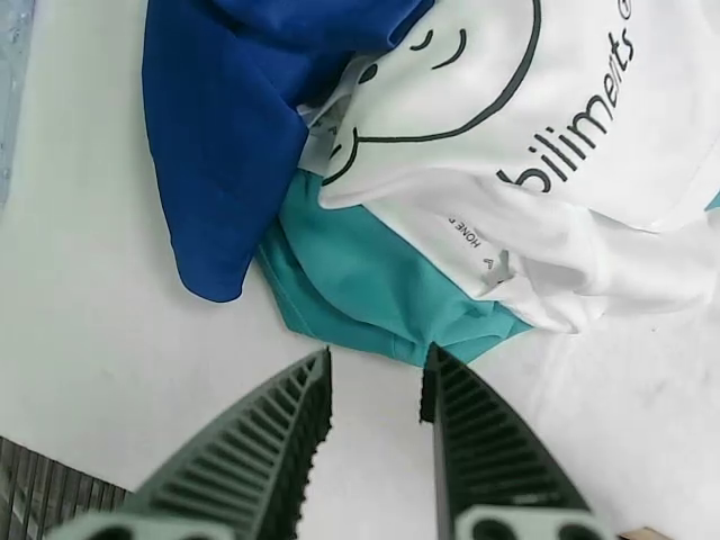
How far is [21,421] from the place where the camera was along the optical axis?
344 mm

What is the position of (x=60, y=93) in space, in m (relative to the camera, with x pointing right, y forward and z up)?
(-0.189, 0.320, 0.111)

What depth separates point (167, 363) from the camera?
1.031 feet

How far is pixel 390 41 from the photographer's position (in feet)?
0.635

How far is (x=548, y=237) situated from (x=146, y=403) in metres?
0.262

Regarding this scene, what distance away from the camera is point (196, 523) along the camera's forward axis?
0.076 metres

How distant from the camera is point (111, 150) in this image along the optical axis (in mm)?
314

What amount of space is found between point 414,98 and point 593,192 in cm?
7.2

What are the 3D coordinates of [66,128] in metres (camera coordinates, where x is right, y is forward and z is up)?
(-0.185, 0.321, 0.089)

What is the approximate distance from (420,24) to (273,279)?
0.485 ft

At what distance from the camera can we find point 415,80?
18.4cm

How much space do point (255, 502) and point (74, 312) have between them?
29.9 centimetres

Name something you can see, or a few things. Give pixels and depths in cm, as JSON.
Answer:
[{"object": "white shirt", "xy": [563, 135], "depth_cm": 17.9}, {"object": "teal shirt", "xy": [371, 282], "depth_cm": 24.8}, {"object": "blue shirt", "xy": [226, 135], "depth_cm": 23.1}]

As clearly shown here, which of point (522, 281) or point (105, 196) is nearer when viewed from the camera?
point (522, 281)

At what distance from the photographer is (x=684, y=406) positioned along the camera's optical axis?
0.245m

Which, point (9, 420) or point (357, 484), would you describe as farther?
point (9, 420)

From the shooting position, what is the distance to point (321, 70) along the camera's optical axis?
227 millimetres

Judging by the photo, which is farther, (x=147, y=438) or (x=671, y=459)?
(x=147, y=438)
